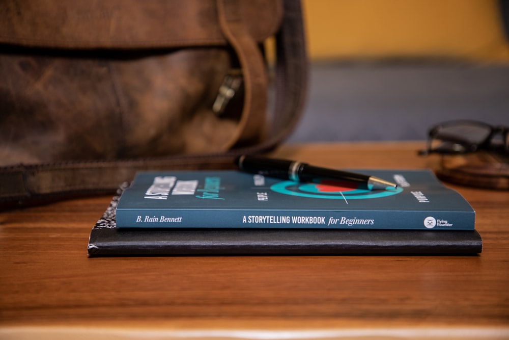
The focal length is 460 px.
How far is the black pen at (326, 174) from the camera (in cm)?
39.9
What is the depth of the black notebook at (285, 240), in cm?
31.2
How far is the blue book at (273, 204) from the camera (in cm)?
31.9
